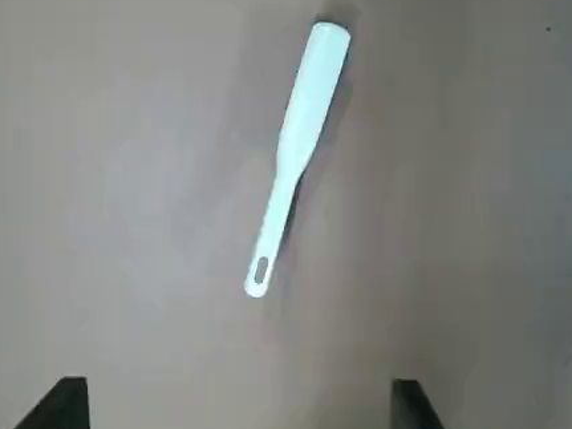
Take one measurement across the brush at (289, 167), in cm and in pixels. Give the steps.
Physical span ≈ 27.7 cm
Endpoints: (250, 295), (336, 21)
Span in pixels = √((336 − 250)² + (295 − 21)²) = 287 px
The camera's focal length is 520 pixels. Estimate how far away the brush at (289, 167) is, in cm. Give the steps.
Distance = focal length × physical span ÷ span in pixels = 520 × 27.7 ÷ 287 = 50.2 cm
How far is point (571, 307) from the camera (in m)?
0.61
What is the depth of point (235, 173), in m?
0.57
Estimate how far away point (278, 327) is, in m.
0.62
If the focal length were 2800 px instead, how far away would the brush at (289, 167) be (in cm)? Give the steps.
Distance = focal length × physical span ÷ span in pixels = 2800 × 27.7 ÷ 287 = 270.2 cm
